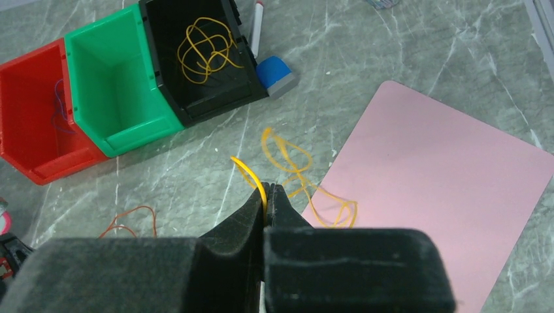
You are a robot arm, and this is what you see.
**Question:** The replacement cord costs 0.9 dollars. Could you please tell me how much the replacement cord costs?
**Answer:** The replacement cord costs 0.9 dollars.

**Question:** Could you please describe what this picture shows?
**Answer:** A dark gripper is over a grey marble-patterned surface with red, green and black bins, loose yellow and reddish cords, a blue and grey block, and a flat pink sheet or board.

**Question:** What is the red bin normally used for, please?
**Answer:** Holding and sorting small items.

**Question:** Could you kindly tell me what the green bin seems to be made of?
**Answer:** The green bin seems to be made of plastic.

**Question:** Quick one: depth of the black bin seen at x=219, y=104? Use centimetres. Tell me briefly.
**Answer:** Roughly 38.1 cm.

